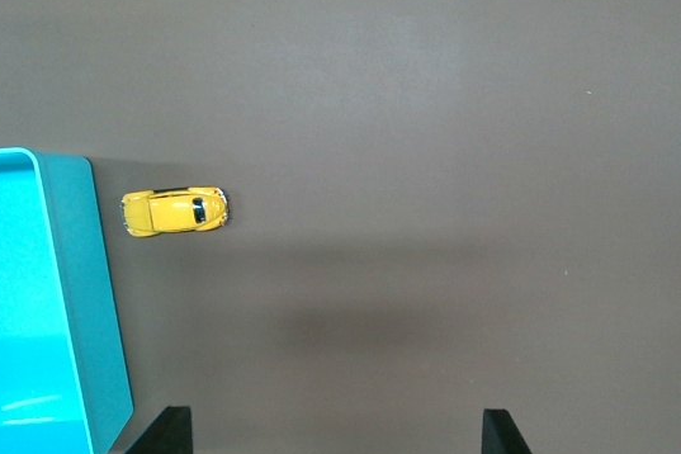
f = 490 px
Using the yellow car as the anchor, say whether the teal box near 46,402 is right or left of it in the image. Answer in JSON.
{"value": "left"}

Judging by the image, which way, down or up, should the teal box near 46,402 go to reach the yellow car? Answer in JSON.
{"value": "up"}

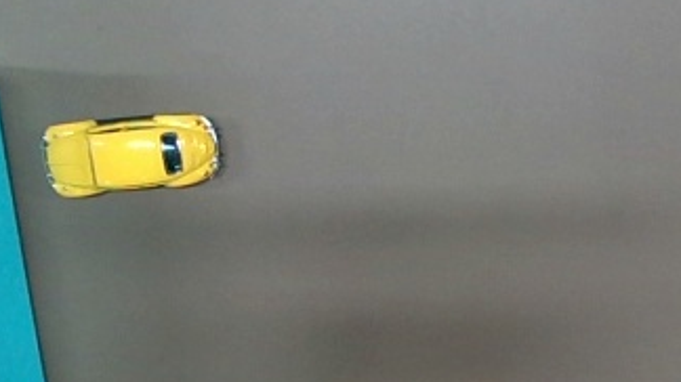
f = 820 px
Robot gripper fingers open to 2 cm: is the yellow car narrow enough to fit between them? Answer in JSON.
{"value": false}

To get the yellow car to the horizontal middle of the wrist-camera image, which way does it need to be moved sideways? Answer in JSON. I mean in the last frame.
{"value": "right"}

